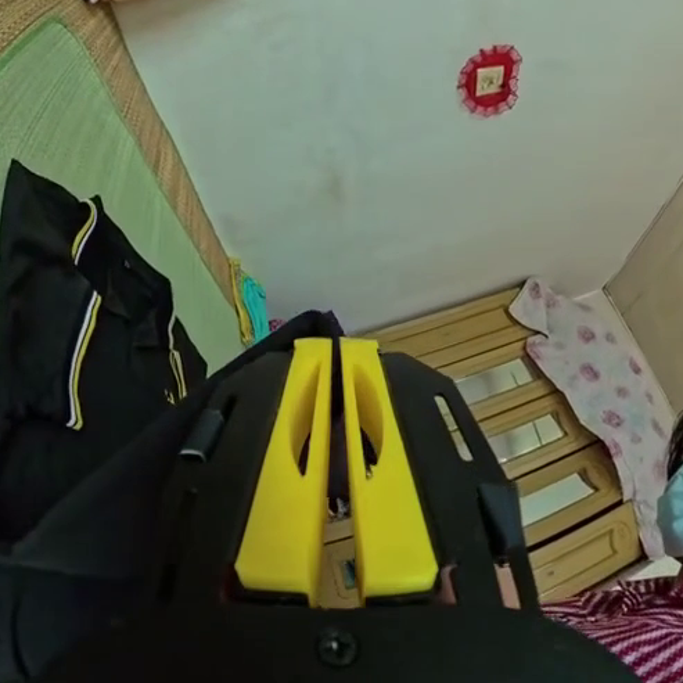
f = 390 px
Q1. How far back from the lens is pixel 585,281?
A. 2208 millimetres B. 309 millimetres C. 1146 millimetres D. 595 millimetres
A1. A

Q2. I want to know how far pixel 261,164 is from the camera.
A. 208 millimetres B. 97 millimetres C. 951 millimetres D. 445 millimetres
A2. C

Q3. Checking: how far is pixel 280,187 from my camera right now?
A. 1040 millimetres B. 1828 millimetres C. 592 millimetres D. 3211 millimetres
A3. A

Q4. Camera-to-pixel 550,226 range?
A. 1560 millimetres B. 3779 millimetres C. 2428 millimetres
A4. A

